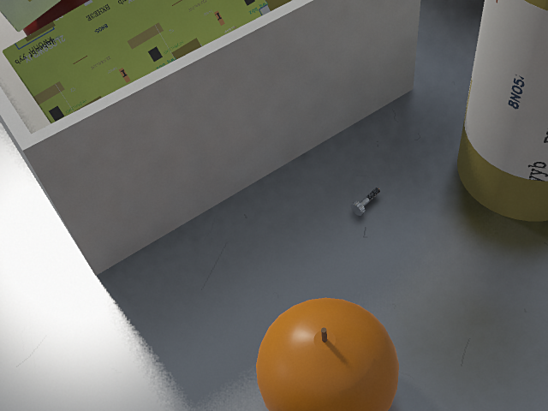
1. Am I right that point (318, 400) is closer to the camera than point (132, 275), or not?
Yes
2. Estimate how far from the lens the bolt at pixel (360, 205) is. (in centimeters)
44.3 cm
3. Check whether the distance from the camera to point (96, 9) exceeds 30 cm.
Yes
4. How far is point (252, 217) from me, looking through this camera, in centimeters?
45.7 cm
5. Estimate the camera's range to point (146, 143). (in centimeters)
39.2 cm
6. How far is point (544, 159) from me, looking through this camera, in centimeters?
38.9 cm
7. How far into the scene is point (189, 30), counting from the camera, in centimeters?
42.3 cm
